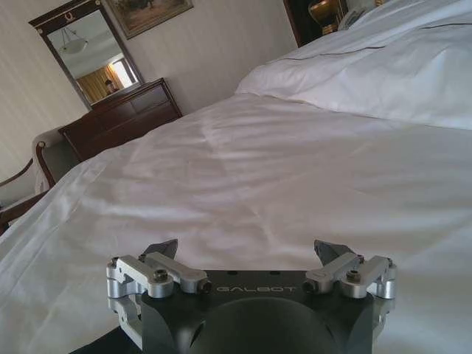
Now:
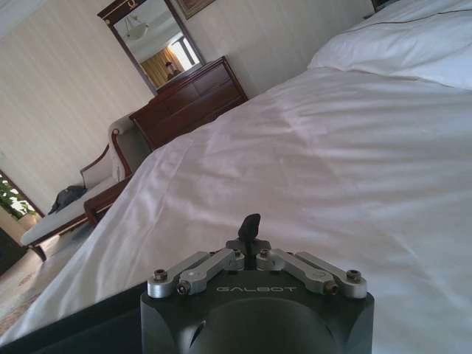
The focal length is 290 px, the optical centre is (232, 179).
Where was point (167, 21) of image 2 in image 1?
[109, 39]
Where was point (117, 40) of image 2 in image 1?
[51, 52]
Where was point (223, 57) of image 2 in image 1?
[162, 79]
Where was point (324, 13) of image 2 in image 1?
[258, 49]
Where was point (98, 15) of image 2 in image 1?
[29, 22]
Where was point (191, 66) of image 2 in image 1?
[130, 84]
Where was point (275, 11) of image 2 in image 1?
[214, 42]
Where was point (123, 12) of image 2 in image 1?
[58, 24]
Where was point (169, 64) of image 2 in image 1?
[110, 82]
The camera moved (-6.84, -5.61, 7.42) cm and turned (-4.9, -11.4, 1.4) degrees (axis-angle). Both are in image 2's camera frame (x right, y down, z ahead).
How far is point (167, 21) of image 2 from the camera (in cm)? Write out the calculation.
Match in image 1: (109, 39)
Lens distortion: small
Without the rotation = (109, 39) rotated by (4.9, 11.4, -1.4) degrees = (165, 20)
Shift in x = 165 - 167 = -2 px, too small to triangulate
Depth by eye ≈ 302.6 cm
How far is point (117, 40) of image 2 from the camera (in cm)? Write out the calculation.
Match in image 1: (51, 52)
Lens distortion: small
Without the rotation = (51, 52) rotated by (4.9, 11.4, -1.4) degrees = (115, 39)
Shift in x = 115 - 117 = -2 px, too small to triangulate
Depth by eye ≈ 313.2 cm
